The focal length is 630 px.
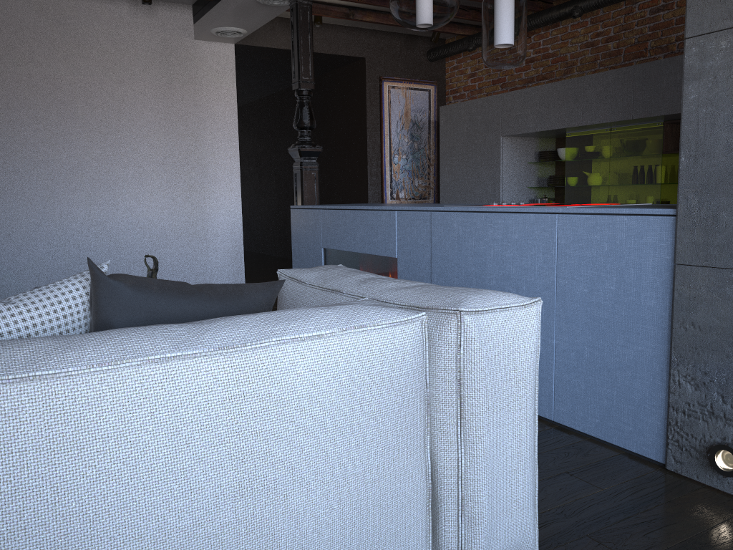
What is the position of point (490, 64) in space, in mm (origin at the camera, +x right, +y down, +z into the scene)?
(551, -951, 2818)

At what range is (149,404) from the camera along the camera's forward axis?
1.08 m

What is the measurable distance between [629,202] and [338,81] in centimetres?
390

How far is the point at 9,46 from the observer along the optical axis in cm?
534

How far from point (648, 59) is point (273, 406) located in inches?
207

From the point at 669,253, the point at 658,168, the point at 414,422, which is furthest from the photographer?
the point at 658,168

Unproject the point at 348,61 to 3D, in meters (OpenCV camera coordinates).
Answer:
(-0.20, -2.47, 7.21)

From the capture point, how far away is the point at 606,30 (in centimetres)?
562

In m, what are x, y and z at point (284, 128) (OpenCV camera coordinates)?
(-1.17, -2.16, 9.10)

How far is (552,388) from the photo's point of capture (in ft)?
8.09

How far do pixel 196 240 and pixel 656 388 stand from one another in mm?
5033

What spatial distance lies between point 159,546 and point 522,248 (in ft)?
6.09

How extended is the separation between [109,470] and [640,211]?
5.75ft

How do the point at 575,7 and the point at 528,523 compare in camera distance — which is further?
the point at 575,7

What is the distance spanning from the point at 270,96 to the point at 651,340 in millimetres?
8282

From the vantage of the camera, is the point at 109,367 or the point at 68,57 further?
the point at 68,57

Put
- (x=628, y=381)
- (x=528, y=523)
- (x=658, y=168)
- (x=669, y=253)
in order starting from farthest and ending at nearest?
(x=658, y=168) → (x=628, y=381) → (x=669, y=253) → (x=528, y=523)

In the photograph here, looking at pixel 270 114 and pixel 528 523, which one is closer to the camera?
pixel 528 523

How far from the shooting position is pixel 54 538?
0.99 m

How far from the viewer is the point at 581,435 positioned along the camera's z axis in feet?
7.77

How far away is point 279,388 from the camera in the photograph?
1188mm

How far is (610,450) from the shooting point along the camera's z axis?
222 centimetres

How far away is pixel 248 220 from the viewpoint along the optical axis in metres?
10.7
